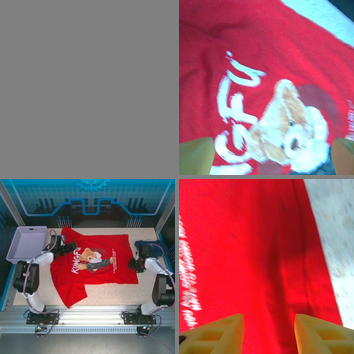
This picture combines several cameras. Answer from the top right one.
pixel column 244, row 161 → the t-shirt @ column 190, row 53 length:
5.6 inches
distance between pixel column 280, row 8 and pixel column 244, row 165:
9.9 inches
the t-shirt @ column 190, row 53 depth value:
6.9 inches
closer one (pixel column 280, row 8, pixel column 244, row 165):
Pixel column 244, row 165
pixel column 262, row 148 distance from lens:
8.2 inches
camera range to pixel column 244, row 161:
7.6 inches
